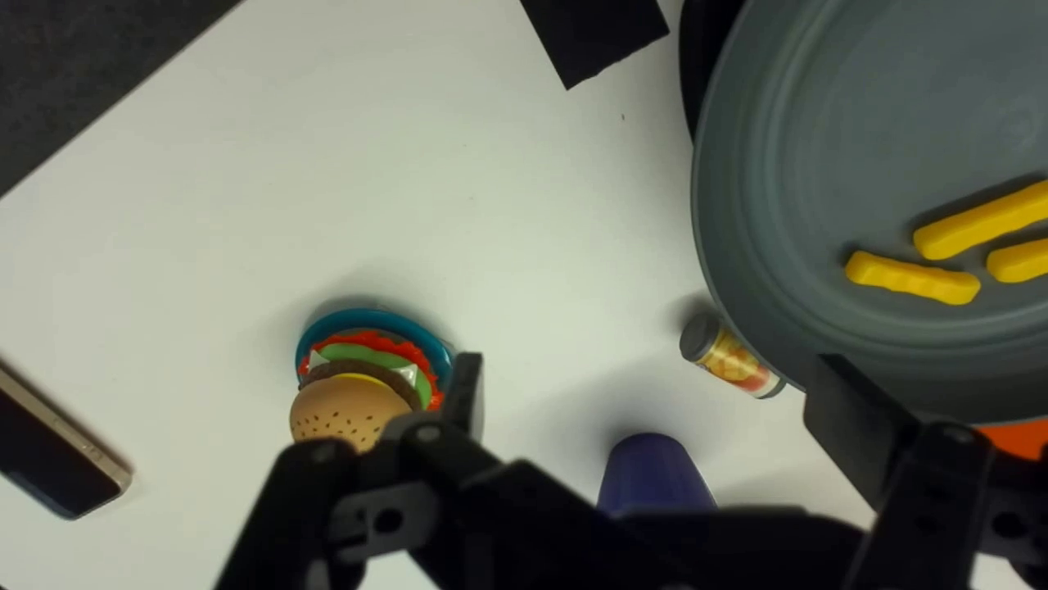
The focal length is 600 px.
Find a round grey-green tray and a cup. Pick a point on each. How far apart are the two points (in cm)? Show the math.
Round grey-green tray: pixel (860, 123), depth ≈ 23.1 cm
Cup: pixel (655, 472), depth ≈ 32.8 cm
Gap across the image ≈ 17.3 cm
Depth gap = 32.8 - 23.1 = 9.7 cm
Distance = sqrt(gap across the image^2 + depth gap^2) = sqrt(17.3^2 + 9.7^2) = 19.8 cm
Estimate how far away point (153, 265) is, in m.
0.334
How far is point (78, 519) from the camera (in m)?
0.456
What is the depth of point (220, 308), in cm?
34.5
